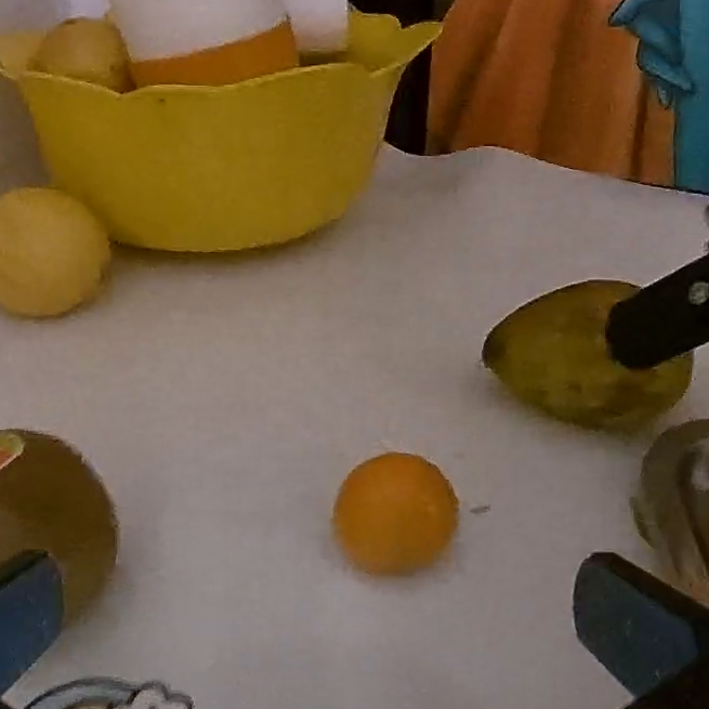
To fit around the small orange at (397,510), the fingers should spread 3.5 centimetres.
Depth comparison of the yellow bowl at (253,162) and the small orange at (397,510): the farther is the yellow bowl.
